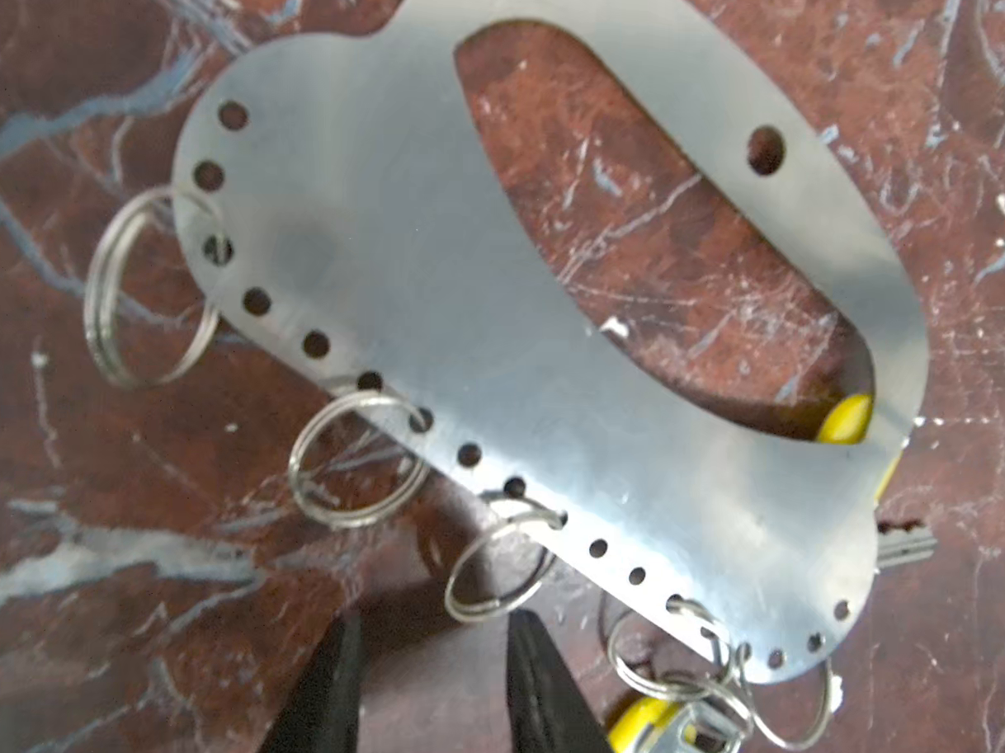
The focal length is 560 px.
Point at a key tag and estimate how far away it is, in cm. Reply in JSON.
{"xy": [356, 244], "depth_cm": 8.6}
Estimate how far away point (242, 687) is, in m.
0.094
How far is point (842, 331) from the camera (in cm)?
11.5
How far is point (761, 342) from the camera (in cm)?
11.0
